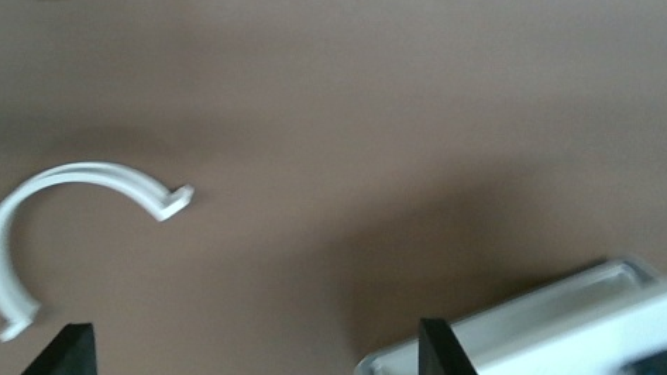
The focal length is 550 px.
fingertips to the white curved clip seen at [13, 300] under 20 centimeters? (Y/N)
N

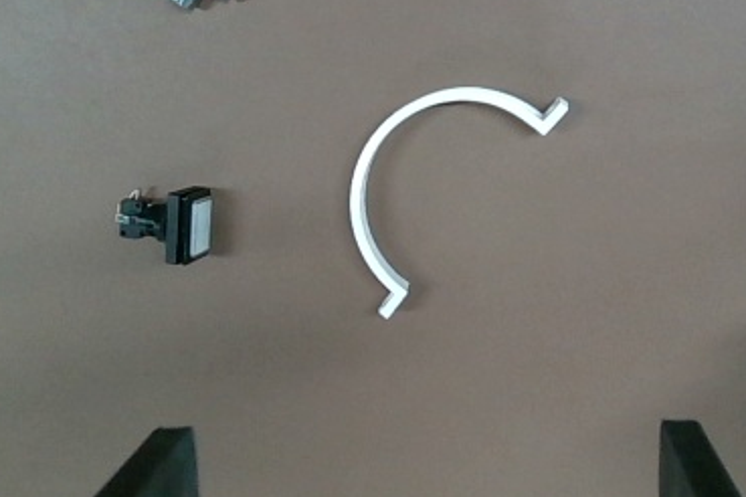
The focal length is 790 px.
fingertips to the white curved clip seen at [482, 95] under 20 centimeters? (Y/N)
N

